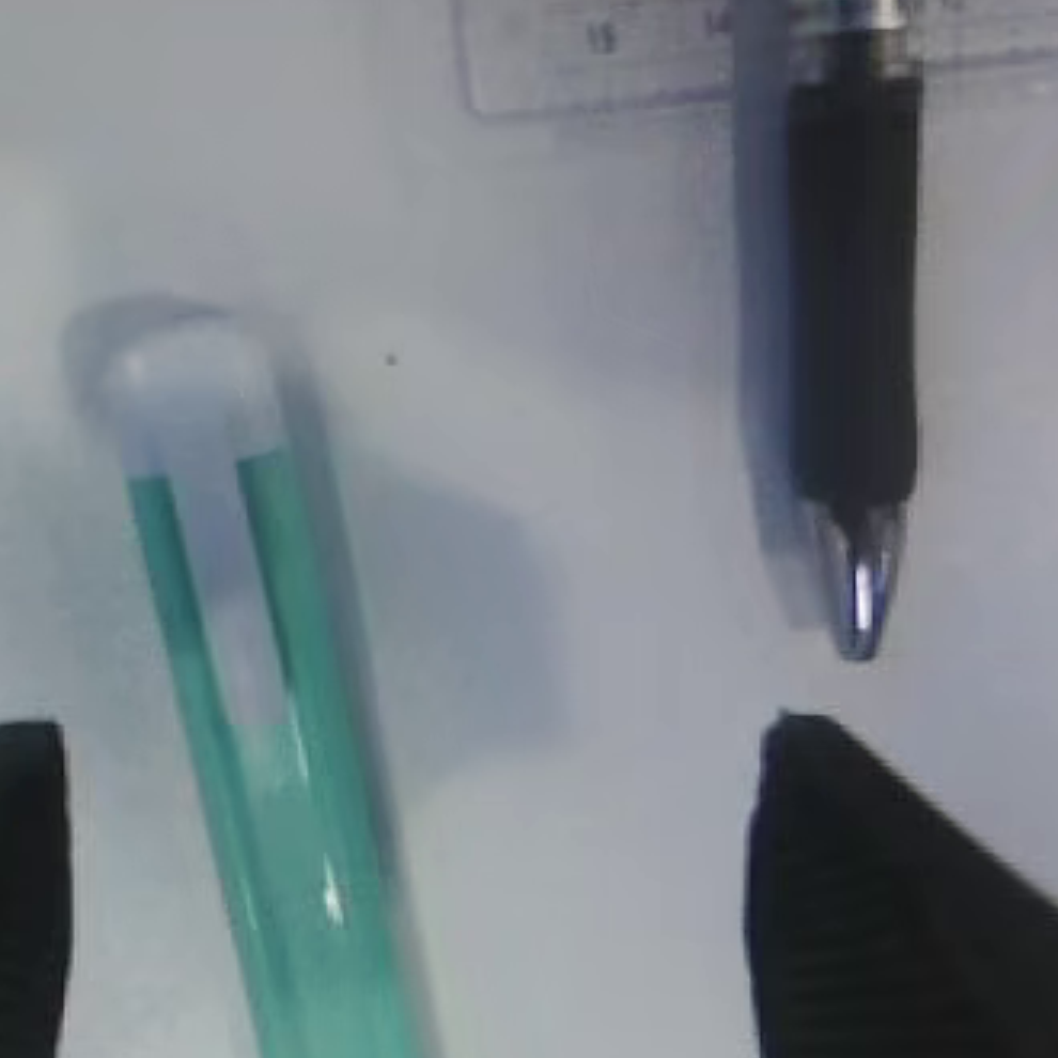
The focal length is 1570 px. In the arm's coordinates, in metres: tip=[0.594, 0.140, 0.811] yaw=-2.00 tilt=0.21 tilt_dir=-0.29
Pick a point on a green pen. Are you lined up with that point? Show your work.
Green pen: pixel (190, 395)
Where the gripper would land: (413, 686)
Error right in the picture ~ -0.021 m
Error up in the picture ~ 0.029 m
Picture right, in the arm's axes = (cos(yaw), sin(yaw)) = (cos(-2.00), sin(-2.00)) = (-0.416, -0.909)
Picture up, in the arm's axes = (-sin(yaw), cos(yaw)) = (0.909, -0.416)
Move = error right * picture right + error up * picture up = -0.021 * (-0.416, -0.909) + 0.029 * (0.909, -0.416) = (0.035, 0.007) m
New position = tip + move = (0.594, 0.140) + (0.035, 0.007) = (0.629, 0.147) m
Distance to move = sqrt(0.035**2 + 0.007**2) = 0.036 m
Lined up (within 0.02 m)? 0.036 >= 0.02, so no
